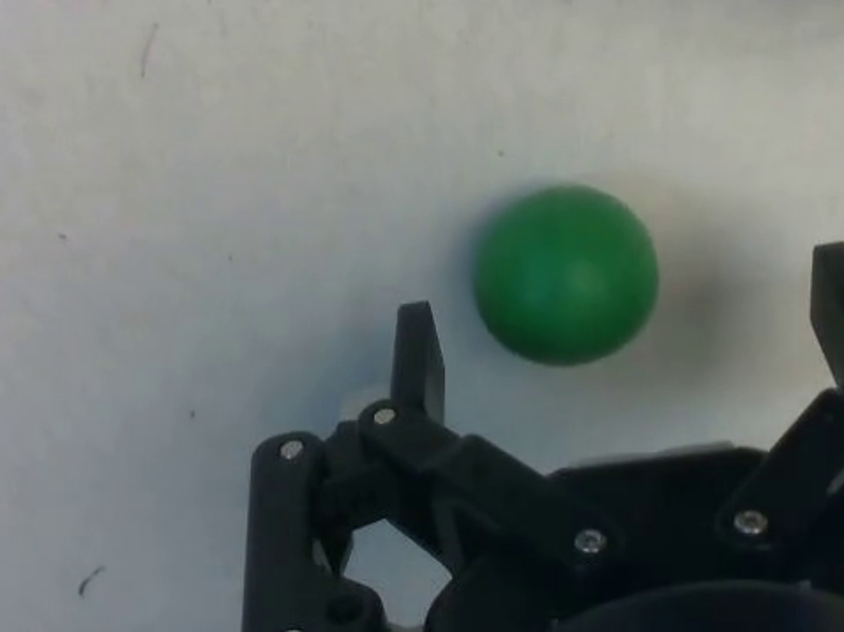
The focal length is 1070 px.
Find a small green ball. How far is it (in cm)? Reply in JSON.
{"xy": [567, 274], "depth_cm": 23.8}
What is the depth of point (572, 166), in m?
0.263
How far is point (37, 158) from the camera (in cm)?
25.4
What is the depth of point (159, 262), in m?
0.273
